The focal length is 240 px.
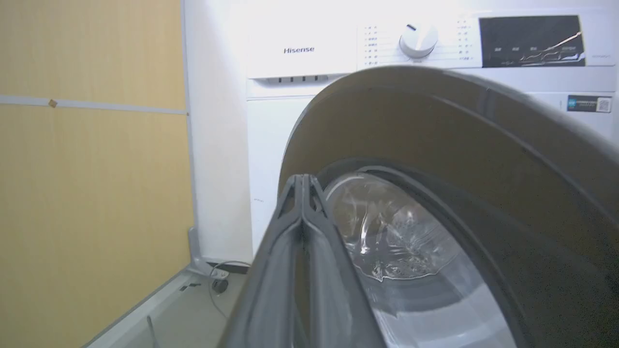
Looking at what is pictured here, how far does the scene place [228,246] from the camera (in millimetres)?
1105

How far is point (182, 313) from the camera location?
2.878 ft

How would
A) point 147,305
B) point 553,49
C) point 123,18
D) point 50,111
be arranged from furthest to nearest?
point 147,305 → point 123,18 → point 50,111 → point 553,49

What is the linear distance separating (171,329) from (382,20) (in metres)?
1.093

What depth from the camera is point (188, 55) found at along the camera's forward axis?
0.984 m

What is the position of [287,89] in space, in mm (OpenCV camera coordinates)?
(-36, -143, 425)

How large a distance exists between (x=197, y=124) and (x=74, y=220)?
553 millimetres

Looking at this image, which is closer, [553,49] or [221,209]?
[553,49]

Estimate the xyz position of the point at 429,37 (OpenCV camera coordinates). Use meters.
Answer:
(0.197, -0.212, 0.371)

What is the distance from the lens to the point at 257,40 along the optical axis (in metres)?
0.430

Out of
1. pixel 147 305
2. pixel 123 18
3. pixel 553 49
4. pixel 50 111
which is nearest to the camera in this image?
pixel 553 49

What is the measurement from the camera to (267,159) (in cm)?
44.9

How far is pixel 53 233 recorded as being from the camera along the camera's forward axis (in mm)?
571

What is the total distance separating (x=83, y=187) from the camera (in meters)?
0.638

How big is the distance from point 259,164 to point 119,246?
0.651m

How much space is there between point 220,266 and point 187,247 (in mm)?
178

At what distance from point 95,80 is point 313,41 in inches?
25.86

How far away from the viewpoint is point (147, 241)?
84.9 centimetres

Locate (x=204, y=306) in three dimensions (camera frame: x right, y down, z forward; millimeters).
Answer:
(-405, 544, 918)

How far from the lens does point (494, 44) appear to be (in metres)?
0.359

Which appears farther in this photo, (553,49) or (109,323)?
(109,323)

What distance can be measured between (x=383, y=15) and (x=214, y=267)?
1.145 metres
